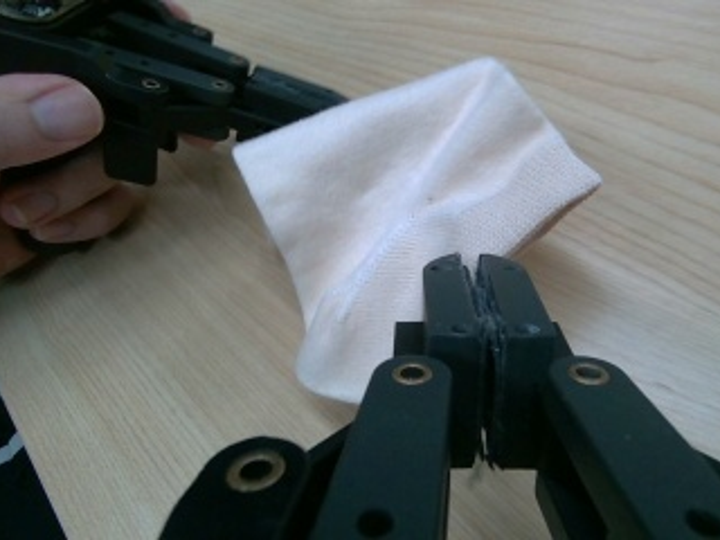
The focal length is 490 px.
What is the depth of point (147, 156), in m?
0.174
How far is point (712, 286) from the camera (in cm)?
13.5
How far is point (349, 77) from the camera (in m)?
0.236
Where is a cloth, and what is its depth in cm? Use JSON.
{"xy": [433, 172], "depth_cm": 11.7}
